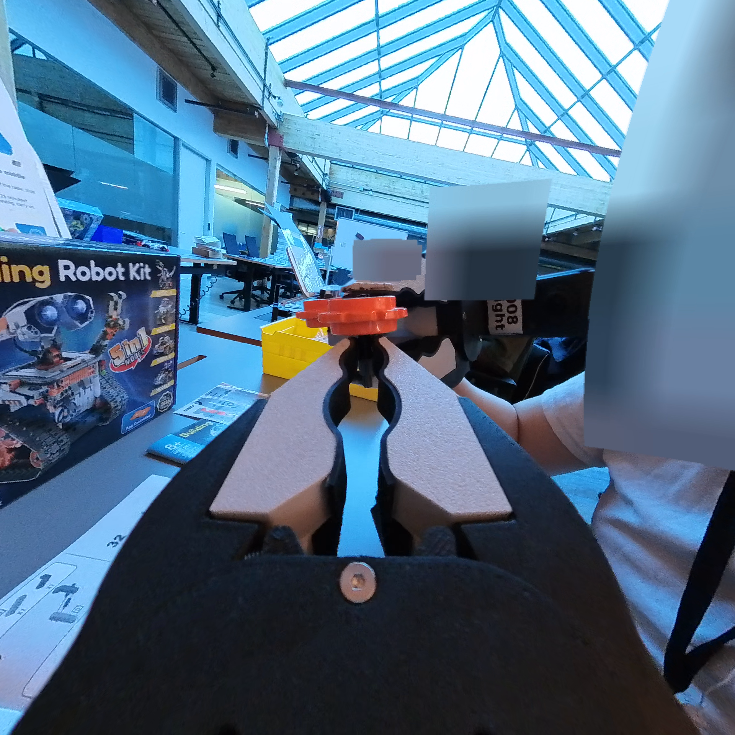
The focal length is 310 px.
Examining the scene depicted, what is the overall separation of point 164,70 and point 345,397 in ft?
22.946

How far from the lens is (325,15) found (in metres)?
4.537

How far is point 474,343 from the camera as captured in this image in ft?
0.804

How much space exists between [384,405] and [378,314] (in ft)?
0.130

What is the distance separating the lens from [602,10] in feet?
13.410

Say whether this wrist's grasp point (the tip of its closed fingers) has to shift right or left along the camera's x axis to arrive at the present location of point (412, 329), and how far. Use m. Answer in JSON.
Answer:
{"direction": "right", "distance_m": 0.035}

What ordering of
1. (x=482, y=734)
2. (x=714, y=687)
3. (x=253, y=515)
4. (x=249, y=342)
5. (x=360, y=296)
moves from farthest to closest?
1. (x=249, y=342)
2. (x=714, y=687)
3. (x=360, y=296)
4. (x=253, y=515)
5. (x=482, y=734)

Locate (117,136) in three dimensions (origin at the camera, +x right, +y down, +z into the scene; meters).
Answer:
(-3.470, -3.199, 4.277)

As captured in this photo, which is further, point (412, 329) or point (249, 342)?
point (249, 342)

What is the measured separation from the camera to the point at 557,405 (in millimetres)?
366

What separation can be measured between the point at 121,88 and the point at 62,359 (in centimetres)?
606.7

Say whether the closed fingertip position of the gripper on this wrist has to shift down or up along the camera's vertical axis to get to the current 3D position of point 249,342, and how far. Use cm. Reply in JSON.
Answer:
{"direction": "up", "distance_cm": 6.1}

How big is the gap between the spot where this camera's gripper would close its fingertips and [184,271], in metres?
2.962

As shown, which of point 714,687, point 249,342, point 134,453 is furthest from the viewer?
point 249,342

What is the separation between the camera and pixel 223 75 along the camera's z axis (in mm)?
4866

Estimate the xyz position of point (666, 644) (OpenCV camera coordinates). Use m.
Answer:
(0.223, 0.206, 0.230)

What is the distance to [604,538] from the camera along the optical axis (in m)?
0.305

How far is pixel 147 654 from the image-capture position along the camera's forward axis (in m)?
0.043

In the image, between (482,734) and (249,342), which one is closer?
(482,734)

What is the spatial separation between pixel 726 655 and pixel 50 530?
1.637ft

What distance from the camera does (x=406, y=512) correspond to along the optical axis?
0.232ft

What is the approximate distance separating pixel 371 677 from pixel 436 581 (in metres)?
0.015

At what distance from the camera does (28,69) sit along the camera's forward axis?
3.270 metres

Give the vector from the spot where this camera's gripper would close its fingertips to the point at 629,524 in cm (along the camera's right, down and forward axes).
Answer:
(24.1, 15.8, 12.9)

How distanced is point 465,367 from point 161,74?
6.932m

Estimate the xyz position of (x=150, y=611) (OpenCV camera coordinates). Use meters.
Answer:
(-0.035, 0.040, 0.050)

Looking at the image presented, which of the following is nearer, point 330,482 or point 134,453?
point 330,482
